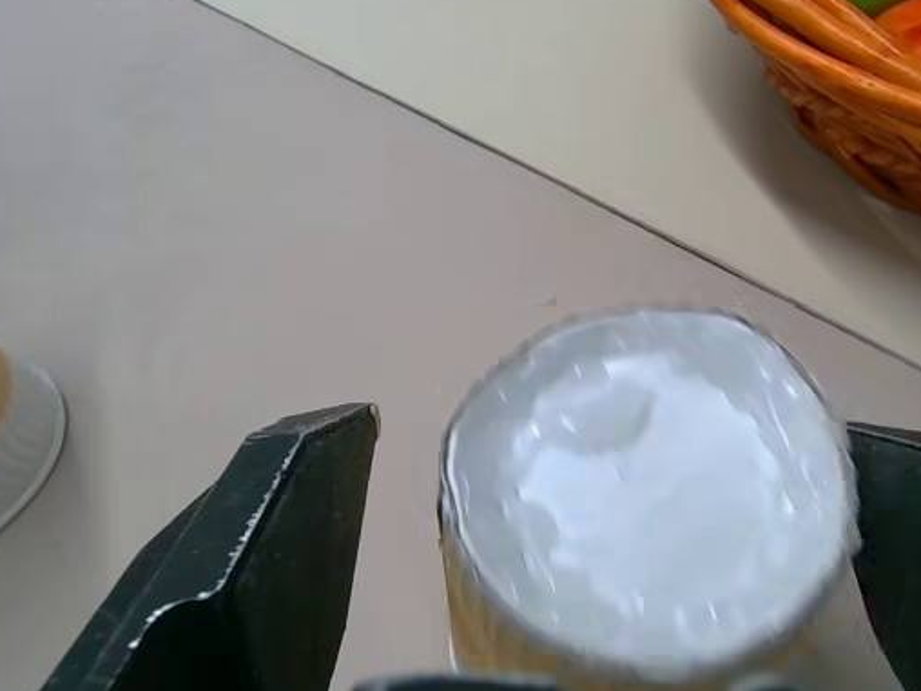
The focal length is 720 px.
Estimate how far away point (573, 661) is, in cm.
7.6
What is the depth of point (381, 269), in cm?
23.1
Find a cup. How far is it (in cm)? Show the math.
Pixel: (648, 485)
Edges: (441, 526), (853, 520)
Size in pixels = √((853 - 441)² + (526 - 520)²) = 412 px
Physical size ≈ 5.0 cm
Distance from the camera = focal length · physical size / size in pixels = 720 · 5.0 / 412 = 8.7 cm
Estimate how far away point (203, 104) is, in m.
0.29
